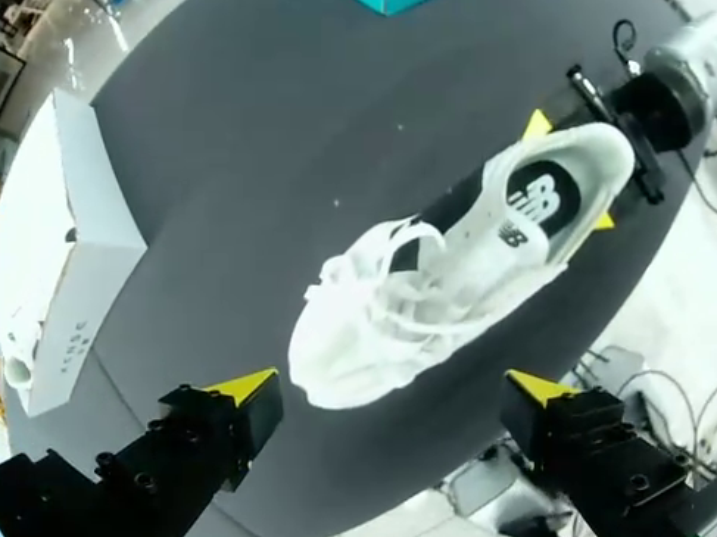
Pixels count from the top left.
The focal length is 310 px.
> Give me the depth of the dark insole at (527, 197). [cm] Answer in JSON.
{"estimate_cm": 21}
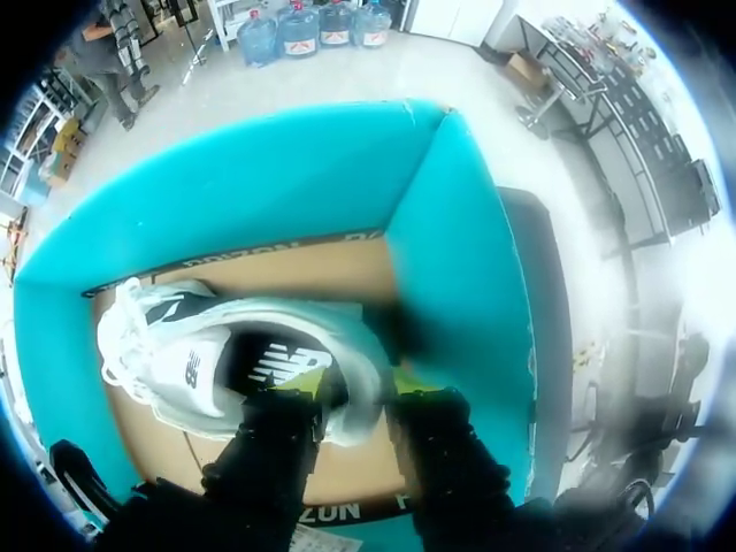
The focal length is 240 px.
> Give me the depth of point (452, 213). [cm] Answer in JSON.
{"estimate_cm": 10}
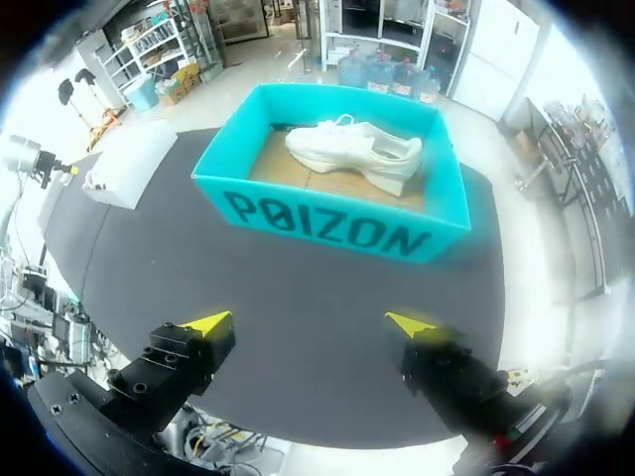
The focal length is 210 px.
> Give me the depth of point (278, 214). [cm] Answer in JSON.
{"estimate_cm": 32}
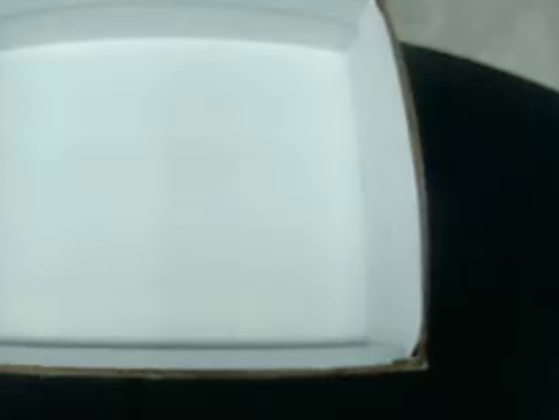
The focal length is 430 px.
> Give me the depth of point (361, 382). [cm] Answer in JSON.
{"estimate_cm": 35}
